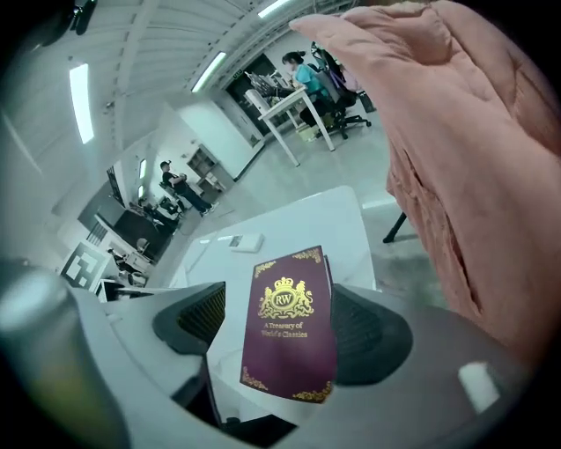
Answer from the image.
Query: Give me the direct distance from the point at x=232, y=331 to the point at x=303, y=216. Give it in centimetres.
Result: 33.6 centimetres
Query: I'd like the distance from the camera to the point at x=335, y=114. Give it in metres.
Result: 1.464 metres
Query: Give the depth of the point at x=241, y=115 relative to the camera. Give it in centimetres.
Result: 374.4 centimetres
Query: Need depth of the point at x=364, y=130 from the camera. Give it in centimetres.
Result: 126.3 centimetres
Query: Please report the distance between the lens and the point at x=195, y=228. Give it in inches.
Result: 118.1 inches
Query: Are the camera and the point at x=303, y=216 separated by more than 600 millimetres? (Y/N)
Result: N
